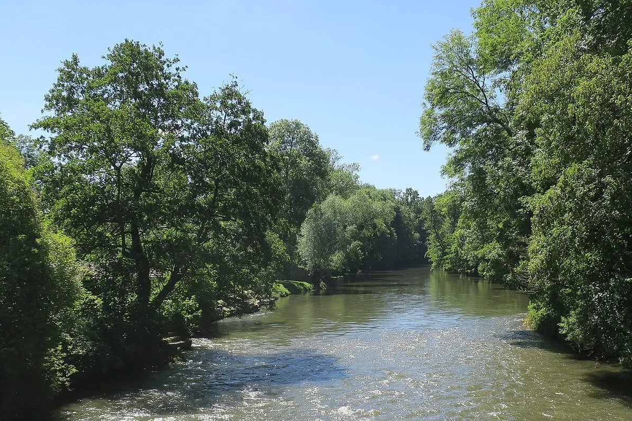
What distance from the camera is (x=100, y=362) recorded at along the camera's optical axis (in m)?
19.3

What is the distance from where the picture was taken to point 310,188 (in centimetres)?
6849

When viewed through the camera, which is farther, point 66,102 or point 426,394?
point 66,102

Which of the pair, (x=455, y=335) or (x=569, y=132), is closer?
(x=569, y=132)

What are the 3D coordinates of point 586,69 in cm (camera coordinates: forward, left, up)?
(1631, -795, 411)

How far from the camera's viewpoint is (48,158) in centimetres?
2292

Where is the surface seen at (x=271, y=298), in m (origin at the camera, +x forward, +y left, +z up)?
(45.51, 3.49, -7.18)

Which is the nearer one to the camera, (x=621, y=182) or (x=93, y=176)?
(x=621, y=182)

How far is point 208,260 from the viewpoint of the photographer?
2377 centimetres

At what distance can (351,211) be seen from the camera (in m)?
71.7

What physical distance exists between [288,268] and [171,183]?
1373 inches

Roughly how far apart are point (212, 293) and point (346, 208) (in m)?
40.6

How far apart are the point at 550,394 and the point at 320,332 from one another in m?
15.3

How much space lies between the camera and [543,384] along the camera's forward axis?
16.5 m

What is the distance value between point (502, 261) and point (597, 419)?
47.1 ft

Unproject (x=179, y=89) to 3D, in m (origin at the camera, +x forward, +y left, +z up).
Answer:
(24.80, 5.55, 4.93)

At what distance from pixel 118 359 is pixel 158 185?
7.72 metres

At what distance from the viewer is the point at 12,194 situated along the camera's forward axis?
14830 millimetres

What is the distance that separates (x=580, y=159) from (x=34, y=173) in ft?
64.6

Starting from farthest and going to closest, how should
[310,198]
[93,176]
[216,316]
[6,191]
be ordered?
1. [310,198]
2. [216,316]
3. [93,176]
4. [6,191]

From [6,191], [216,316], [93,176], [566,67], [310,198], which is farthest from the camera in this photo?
[310,198]

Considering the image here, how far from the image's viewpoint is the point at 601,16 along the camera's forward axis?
18283 millimetres

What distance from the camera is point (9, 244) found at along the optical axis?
14.4 metres
